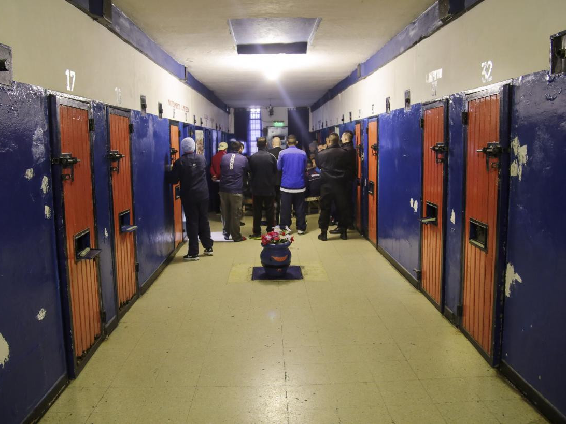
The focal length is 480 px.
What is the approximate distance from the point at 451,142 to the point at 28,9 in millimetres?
3191

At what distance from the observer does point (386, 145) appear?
6185mm

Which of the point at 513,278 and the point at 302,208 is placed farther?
the point at 302,208

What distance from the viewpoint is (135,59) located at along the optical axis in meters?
4.99

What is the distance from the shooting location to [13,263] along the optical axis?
2.50 metres

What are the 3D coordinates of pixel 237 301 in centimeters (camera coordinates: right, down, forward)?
(-46, 89, 483)

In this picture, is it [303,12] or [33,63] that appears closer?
[33,63]

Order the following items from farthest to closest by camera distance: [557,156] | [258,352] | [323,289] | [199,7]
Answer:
[323,289] > [199,7] > [258,352] > [557,156]

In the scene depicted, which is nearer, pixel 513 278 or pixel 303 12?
pixel 513 278

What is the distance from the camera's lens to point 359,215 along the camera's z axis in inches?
325

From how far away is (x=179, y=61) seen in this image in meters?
7.12

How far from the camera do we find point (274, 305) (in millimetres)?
4687

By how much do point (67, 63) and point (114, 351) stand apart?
7.04ft

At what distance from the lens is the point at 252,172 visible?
7998mm

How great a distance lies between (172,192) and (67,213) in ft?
11.3

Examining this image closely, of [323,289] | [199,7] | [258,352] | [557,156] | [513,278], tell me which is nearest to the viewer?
[557,156]

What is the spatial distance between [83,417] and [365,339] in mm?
2123

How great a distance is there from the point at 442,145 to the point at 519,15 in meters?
1.38

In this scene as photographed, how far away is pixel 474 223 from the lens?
141 inches

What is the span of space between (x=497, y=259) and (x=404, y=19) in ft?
9.53

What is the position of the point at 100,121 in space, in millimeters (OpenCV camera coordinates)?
(-1464, -725, 3867)

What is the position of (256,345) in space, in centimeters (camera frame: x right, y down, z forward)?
(-21, 105, 377)

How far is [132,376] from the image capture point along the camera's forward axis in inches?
130
